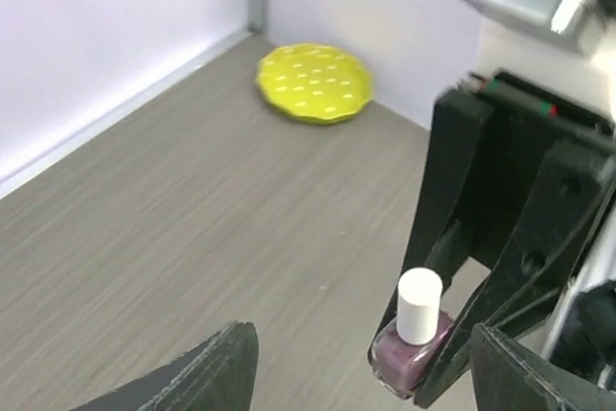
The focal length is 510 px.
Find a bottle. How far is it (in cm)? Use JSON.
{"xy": [405, 344], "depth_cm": 20.7}
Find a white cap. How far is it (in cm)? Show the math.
Pixel: (419, 284)
Opposite edges: (398, 306), (439, 308)
Span in the image = √((439 − 398)² + (308 − 306)²) = 41 px
Physical span ≈ 1.5 cm
Depth = focal length × physical span / span in the image = 510 × 1.5 / 41 = 18.7 cm
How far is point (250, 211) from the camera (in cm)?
71.4
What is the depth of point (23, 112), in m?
0.66
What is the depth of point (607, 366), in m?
0.65
